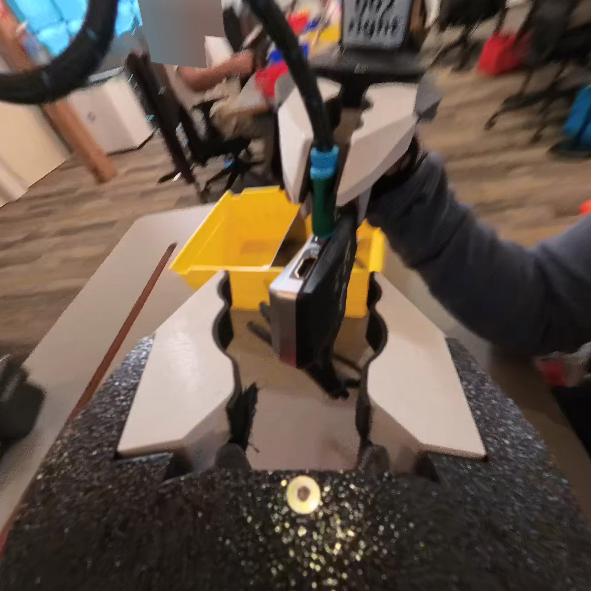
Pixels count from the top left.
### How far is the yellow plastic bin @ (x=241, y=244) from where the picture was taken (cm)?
58.3 cm.

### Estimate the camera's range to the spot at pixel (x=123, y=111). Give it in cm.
368.3 cm.

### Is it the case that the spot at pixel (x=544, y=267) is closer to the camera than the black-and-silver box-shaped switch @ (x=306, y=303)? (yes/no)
No.

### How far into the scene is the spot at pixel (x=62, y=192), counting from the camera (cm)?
331.2 cm.

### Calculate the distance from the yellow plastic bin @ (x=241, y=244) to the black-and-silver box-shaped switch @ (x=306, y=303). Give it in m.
0.509 m.

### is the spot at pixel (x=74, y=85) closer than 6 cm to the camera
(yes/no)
No.

